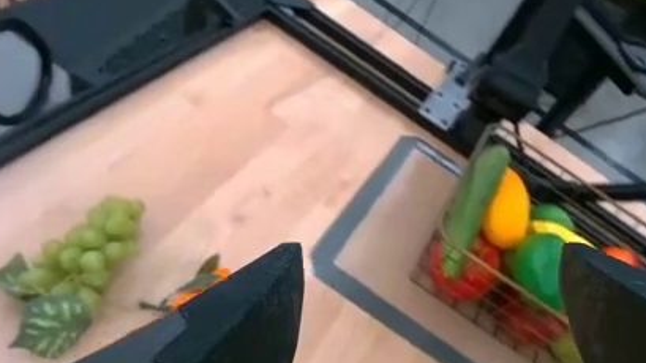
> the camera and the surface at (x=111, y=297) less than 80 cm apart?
yes
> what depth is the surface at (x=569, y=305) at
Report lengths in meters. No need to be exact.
0.10 m
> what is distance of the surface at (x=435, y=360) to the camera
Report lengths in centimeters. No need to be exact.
54 cm
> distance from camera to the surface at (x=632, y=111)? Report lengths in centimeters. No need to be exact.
276 cm
